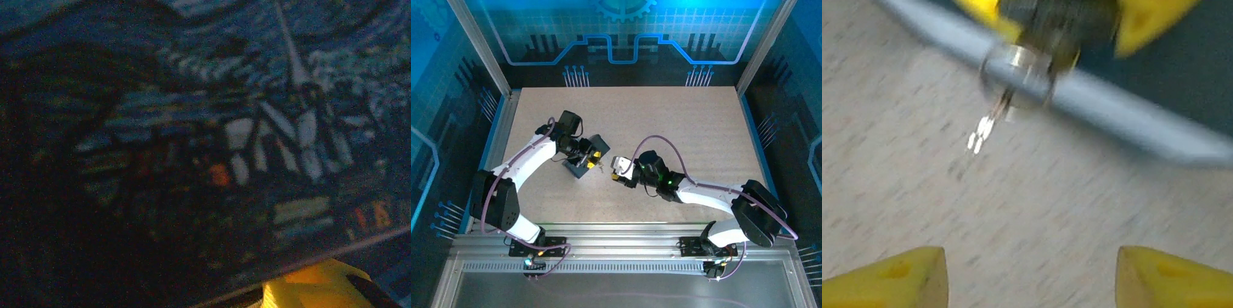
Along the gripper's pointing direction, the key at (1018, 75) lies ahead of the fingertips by four centimetres.
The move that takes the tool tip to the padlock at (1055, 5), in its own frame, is one centimetre to the right, four centimetres up and five centimetres forward.
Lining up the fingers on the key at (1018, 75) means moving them zero centimetres to the left and two centimetres up.
